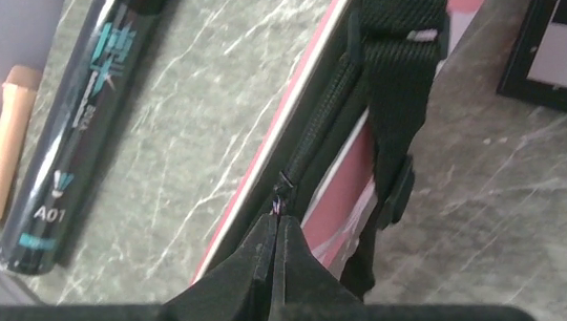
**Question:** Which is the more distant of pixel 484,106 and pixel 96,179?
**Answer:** I'd go with pixel 96,179.

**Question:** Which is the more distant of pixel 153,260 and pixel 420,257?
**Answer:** I'd go with pixel 153,260.

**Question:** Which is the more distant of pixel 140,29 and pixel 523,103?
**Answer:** I'd go with pixel 140,29.

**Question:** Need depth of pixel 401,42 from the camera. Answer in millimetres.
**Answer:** Looks like 131 mm.

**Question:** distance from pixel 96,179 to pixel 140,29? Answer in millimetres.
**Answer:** Roughly 187 mm in a straight line.

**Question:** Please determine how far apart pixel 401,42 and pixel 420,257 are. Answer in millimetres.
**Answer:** My estimate is 237 mm.

